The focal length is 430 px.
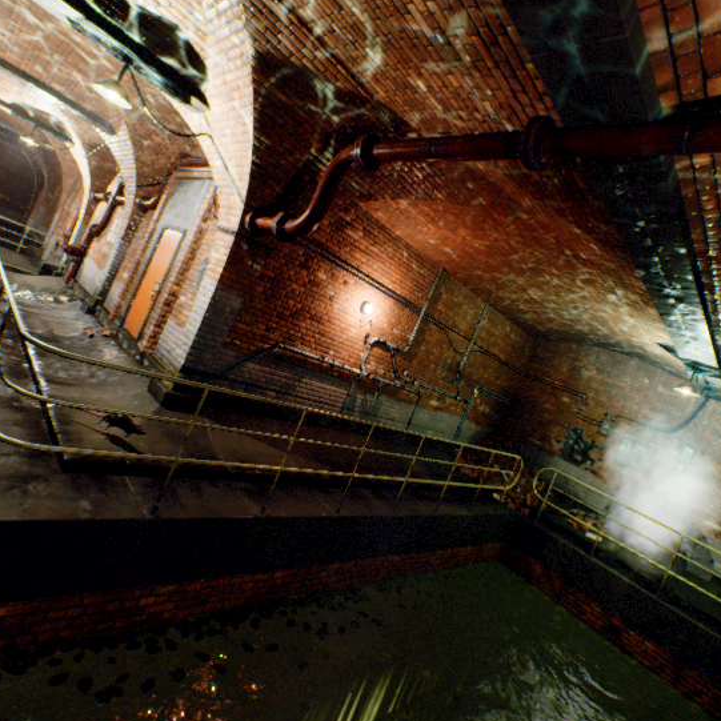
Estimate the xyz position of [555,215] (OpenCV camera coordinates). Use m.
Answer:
(2.40, -1.80, 5.08)

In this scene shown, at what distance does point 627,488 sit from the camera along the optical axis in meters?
10.8

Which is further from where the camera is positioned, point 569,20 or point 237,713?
point 237,713

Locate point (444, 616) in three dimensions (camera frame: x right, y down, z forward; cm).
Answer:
(179, 538, 933)

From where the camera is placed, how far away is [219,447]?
604cm

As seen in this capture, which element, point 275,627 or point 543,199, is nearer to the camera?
point 543,199

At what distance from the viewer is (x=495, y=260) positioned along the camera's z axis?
8088 millimetres

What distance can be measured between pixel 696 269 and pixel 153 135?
9464mm

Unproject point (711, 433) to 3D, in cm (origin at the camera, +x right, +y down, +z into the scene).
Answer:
(822, 169, 990)

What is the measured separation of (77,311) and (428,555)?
30.4 feet

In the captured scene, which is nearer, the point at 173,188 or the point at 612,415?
the point at 173,188

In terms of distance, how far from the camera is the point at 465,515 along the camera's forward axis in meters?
8.43

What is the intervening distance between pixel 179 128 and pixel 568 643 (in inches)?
510

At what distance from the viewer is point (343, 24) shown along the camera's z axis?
11.7 feet

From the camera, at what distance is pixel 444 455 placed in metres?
11.2

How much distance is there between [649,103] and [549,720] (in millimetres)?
11057

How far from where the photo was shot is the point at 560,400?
12315 millimetres

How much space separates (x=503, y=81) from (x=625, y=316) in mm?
6145

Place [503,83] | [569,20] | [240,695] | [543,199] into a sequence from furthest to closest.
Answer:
[240,695], [543,199], [503,83], [569,20]

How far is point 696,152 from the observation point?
8.05 feet

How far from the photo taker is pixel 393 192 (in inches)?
238

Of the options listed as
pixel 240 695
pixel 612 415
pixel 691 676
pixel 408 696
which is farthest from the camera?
pixel 612 415

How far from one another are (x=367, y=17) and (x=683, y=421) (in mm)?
10540
